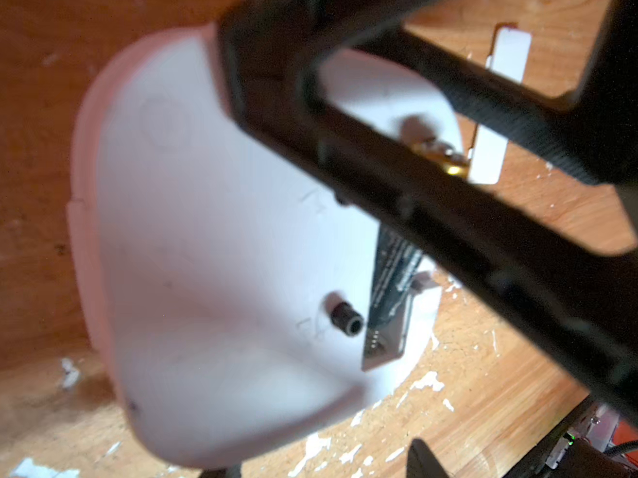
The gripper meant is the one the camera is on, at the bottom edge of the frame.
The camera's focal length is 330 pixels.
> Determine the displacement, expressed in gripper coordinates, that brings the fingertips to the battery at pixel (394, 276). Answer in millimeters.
17 mm to the right, 52 mm up, 8 mm forward
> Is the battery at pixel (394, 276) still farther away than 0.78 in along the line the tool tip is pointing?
No
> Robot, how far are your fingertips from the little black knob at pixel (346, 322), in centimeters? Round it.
5 cm
